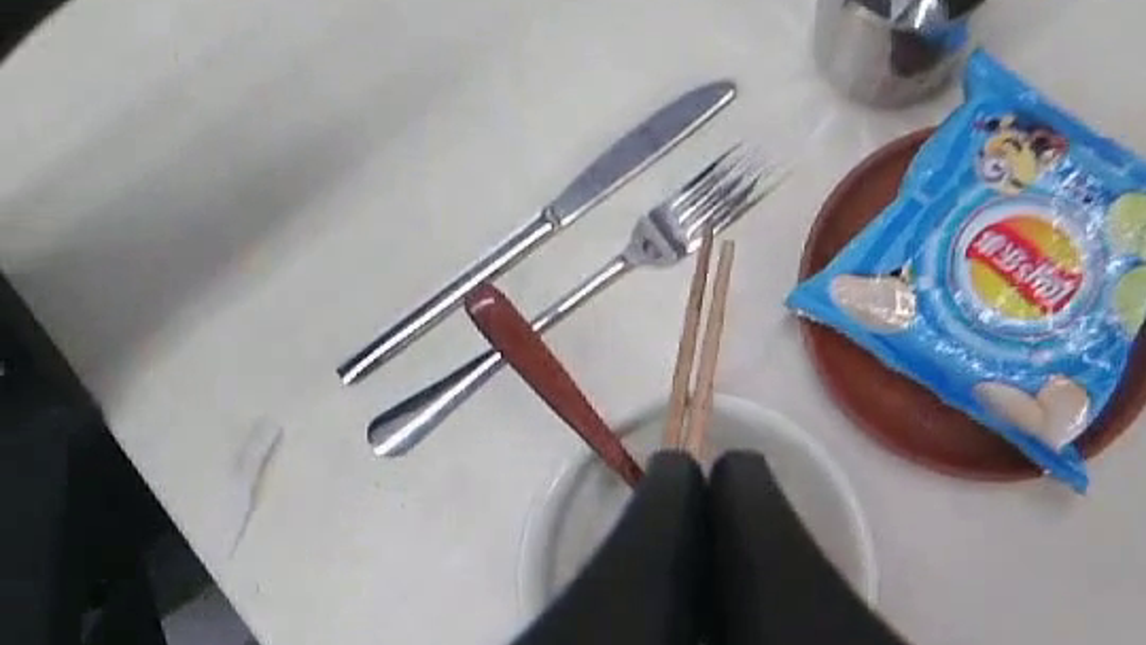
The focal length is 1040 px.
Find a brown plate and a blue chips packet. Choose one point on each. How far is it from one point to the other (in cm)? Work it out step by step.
Brown plate: pixel (894, 408), depth ≈ 43.5 cm
Blue chips packet: pixel (1030, 242), depth ≈ 40.7 cm
Offset across the image ≈ 8.3 cm
Depth offset = 43.5 - 40.7 = 2.8 cm
Total distance = √(offset across the image² + depth offset²) = √(8.3² + 2.8²) = 8.8 cm
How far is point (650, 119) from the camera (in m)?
0.47
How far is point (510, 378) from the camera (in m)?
0.45
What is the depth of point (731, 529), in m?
0.10
